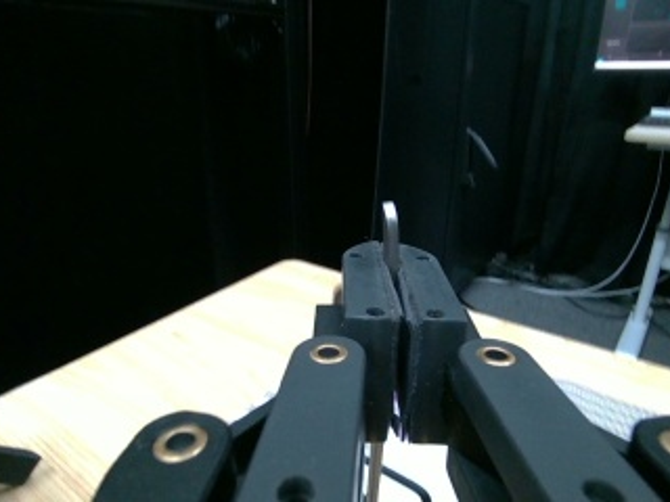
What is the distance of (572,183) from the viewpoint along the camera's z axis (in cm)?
181.5

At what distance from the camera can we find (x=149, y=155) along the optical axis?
1.241m

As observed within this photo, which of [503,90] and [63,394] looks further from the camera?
[503,90]

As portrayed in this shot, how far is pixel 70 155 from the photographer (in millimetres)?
1097

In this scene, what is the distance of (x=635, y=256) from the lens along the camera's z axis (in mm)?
1726

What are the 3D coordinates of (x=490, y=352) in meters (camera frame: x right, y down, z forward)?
(0.025, 0.016, 0.071)

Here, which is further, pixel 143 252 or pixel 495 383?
pixel 143 252

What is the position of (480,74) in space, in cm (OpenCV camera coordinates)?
(47.3, -57.5, 146.1)

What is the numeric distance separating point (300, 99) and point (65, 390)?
3.896 feet

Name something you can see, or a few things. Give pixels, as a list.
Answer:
- thin grey metal utensil handle (388, 222)

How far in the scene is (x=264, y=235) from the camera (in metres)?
1.621

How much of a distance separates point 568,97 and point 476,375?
2.014m

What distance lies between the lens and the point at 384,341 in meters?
0.078

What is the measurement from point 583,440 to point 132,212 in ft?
4.380

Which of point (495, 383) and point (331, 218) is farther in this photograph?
point (331, 218)

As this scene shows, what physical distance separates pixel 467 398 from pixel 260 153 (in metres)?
1.518

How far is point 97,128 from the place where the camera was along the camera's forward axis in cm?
112.4

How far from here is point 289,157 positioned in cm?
147.2
